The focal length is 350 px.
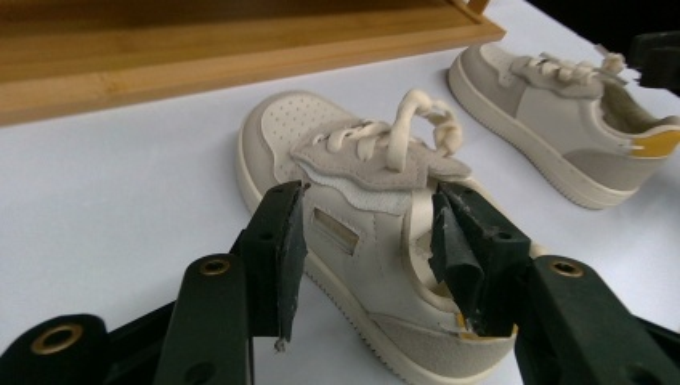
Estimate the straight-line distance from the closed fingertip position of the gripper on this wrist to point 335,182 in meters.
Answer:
0.016

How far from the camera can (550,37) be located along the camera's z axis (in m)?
0.435

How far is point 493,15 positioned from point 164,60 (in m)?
0.392

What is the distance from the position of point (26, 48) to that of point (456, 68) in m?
0.289

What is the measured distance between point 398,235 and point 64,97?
0.190 meters

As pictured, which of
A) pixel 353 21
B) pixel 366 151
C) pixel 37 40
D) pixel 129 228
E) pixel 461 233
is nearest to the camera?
pixel 461 233

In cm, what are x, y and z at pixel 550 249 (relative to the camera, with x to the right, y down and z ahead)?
(13.3, 3.6, 21.8)

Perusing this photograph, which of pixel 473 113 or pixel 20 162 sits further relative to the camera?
pixel 473 113

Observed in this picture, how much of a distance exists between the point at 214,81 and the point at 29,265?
0.136m

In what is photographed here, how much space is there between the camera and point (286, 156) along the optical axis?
0.503 feet

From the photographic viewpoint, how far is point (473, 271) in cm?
7.5

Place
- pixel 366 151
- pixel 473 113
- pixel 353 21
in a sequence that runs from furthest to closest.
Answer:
pixel 353 21
pixel 473 113
pixel 366 151

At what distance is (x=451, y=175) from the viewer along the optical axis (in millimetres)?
117

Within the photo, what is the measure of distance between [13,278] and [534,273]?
0.177 metres

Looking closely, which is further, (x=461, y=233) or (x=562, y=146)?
(x=562, y=146)

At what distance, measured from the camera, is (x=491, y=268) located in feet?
0.238

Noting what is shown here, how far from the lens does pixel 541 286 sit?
0.065 metres

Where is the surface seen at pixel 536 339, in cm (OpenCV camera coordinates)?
(3.8, 2.8, 6.6)

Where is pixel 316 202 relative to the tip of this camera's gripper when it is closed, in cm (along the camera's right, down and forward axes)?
(-1.8, -0.4, 0.9)

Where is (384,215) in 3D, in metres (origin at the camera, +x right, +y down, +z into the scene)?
(0.013, 0.007, 0.101)

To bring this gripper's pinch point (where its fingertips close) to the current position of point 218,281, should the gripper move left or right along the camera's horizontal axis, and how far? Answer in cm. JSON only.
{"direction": "left", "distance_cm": 3.2}

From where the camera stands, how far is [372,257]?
0.341 feet

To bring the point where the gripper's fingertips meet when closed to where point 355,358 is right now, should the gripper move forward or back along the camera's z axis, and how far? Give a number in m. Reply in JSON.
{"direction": "forward", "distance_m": 0.035}

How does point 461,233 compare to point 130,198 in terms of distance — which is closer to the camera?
point 461,233

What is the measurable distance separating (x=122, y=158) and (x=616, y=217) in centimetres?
32.6

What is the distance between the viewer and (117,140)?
182 millimetres

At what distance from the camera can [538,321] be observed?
6.7 cm
